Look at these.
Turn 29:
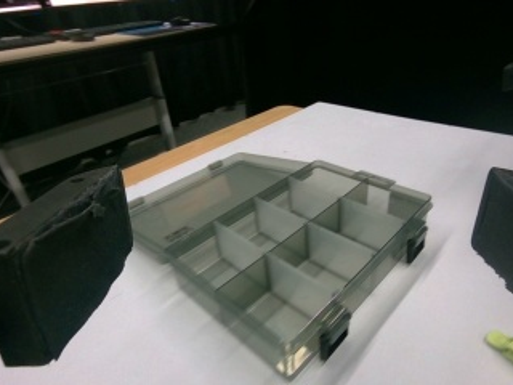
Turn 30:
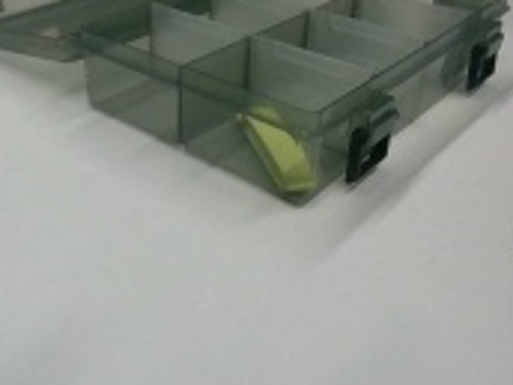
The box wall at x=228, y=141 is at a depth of two hundred sixty-four millimetres.
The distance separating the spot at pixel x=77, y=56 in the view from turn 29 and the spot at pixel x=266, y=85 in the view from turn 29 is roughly seven hundred thirty-five millimetres.
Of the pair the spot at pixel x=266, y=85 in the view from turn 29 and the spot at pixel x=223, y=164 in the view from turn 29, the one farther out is the spot at pixel x=266, y=85 in the view from turn 29.
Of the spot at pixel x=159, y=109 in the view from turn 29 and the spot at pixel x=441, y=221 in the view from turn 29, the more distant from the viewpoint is the spot at pixel x=159, y=109 in the view from turn 29.
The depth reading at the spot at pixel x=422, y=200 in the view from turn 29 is three hundred four millimetres.
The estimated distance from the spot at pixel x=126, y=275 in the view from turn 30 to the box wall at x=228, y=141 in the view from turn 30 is seventy-five millimetres.
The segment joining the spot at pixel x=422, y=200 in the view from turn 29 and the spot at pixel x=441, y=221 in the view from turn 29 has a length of fifty millimetres.
